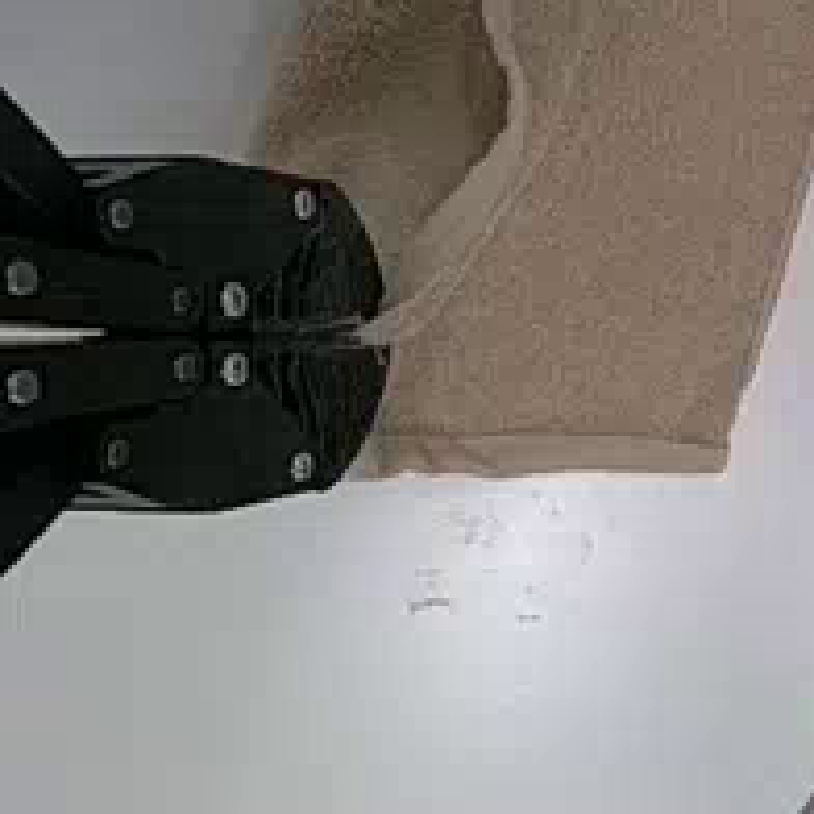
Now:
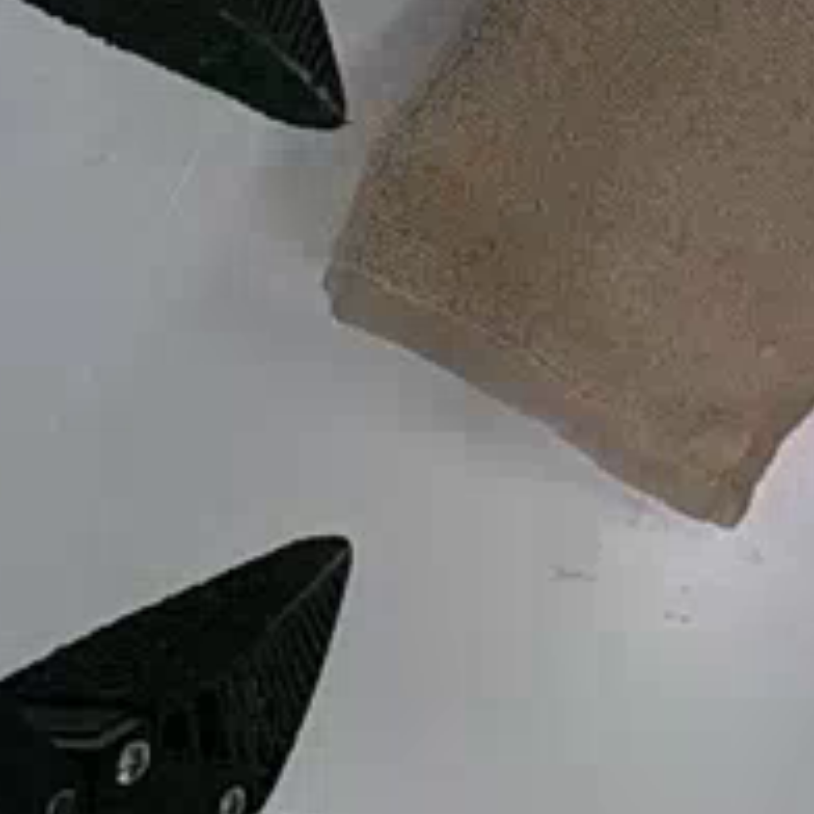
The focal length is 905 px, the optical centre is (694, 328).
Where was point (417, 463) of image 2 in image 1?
[258, 532]
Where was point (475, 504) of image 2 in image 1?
[322, 559]
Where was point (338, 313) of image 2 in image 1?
moved
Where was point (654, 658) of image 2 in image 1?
[516, 663]
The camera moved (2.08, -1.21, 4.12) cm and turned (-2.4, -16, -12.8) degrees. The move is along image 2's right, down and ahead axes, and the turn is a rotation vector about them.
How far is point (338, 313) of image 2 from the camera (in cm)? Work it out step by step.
In image 1: it moved, so can't triangulate
Depth ≈ 25.0 cm
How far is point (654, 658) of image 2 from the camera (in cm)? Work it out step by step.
In image 1: (516, 663)
Lens distortion: small
With the camera's turn undone = (516, 663) rotated by (2.4, 16, 12.8) degrees = (707, 595)
Parallax in y = 595 - 658 = -63 px
Pixels from centre = 595 - 328 = 267 px
Depth = (focal length × move down - pixels from centre × move ahead) / parallax = (905 × (-1.21) - 267 × 4.12) / (-63) = (-1095.05 - 1100.04) / (-63) = -2195.09 / (-63) = 34.8 cm
